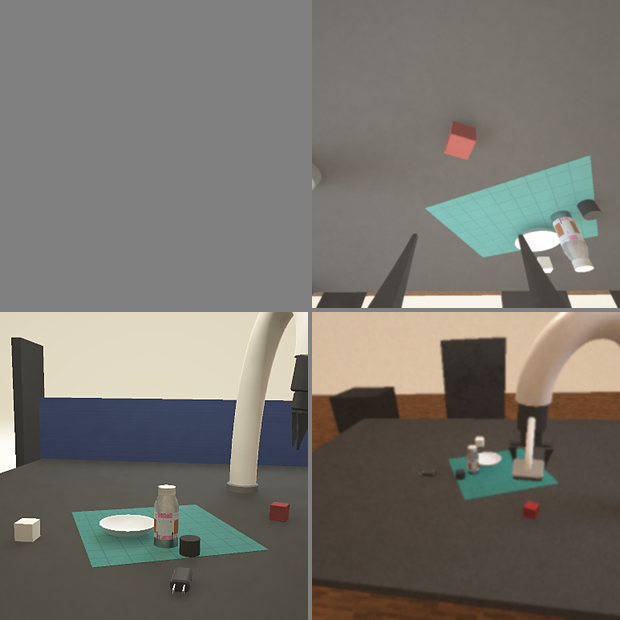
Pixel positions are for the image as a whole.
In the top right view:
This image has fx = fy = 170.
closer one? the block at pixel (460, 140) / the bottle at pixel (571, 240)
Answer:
the block
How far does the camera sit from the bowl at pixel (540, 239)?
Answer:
about 17.3 in
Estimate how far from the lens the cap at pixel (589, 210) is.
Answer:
about 12.7 in
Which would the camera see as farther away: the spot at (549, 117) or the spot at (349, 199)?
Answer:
the spot at (349, 199)
